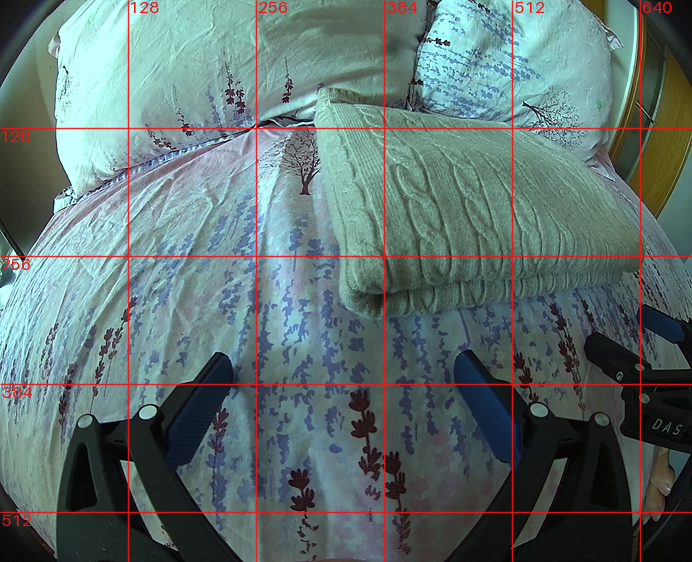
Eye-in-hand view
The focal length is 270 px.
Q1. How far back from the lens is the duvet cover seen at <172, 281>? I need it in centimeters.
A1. 14.0

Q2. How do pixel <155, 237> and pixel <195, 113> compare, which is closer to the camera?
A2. pixel <155, 237>

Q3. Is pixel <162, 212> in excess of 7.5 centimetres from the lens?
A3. Yes.

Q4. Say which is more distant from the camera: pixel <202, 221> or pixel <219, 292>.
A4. pixel <202, 221>

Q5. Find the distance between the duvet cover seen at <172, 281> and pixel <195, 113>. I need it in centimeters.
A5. 19.3

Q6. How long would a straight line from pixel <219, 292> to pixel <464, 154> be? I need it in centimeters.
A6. 15.1

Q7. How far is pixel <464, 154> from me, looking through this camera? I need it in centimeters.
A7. 11.6

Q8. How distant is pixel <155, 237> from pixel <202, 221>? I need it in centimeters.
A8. 4.3

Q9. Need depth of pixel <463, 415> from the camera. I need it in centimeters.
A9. 9.5

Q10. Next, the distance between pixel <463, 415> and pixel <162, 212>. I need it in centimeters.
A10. 25.6

